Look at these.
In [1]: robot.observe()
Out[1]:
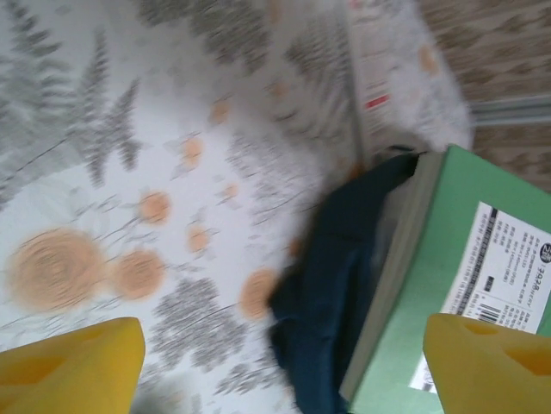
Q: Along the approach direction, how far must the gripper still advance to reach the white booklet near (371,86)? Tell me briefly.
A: Approx. 31.6 centimetres.
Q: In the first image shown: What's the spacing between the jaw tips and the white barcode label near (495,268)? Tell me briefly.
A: 7.2 centimetres in a straight line.
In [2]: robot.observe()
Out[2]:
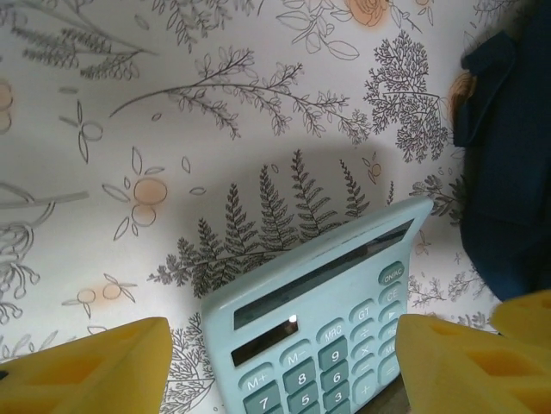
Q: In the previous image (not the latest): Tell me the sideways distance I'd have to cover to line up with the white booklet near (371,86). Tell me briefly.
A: 9.8 centimetres right.
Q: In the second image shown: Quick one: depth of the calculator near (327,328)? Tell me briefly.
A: Around 16.5 centimetres.
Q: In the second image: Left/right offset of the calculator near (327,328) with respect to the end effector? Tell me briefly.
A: Close to 2.2 centimetres right.
